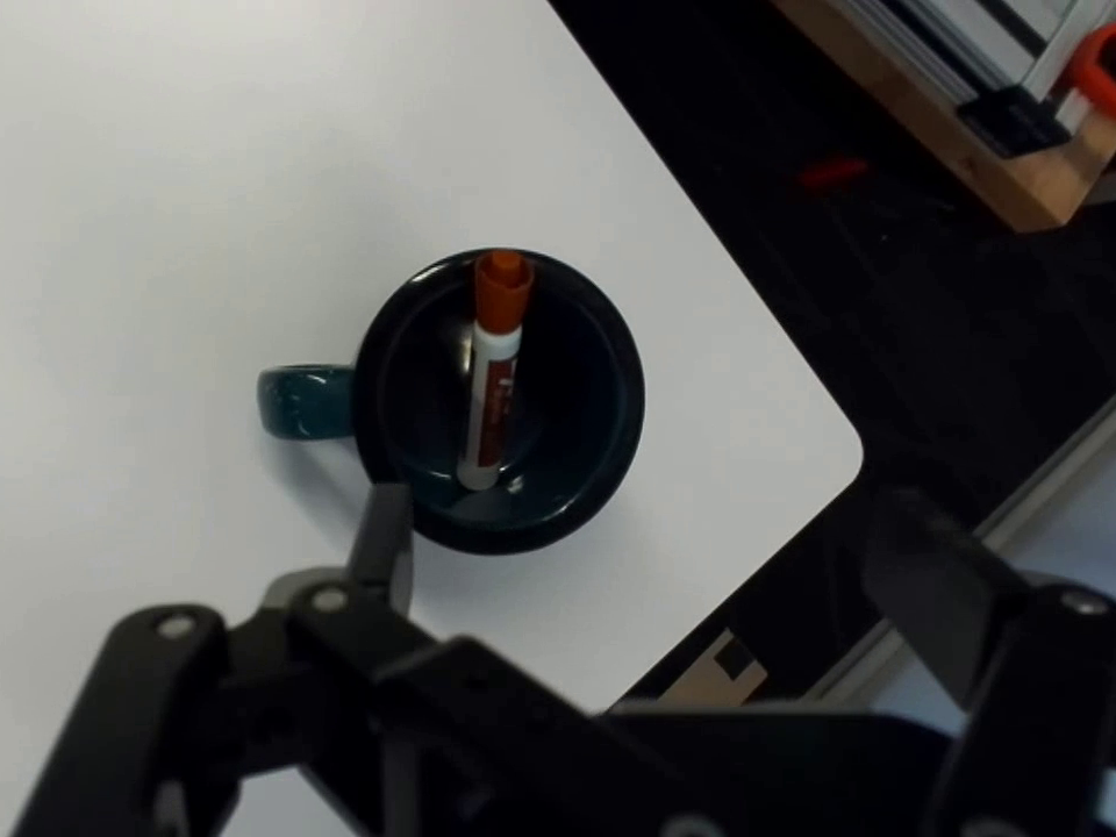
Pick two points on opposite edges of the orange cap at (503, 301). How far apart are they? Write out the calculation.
Actual size ≈ 2.8 cm
Edge pixels: (503, 250), (503, 333)
Size in pixels = 333 - 250 = 83 px
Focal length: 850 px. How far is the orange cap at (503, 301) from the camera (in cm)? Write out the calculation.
Depth = focal length · actual size / size in pixels = 850 · 2.8 / 83 = 28.7 cm
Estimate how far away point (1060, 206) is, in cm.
42.7
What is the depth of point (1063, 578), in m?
1.160
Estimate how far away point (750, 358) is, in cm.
40.0
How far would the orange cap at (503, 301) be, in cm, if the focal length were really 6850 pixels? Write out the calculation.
Depth = focal length · actual size / size in pixels = 6850 · 2.8 / 83 = 231.1 cm
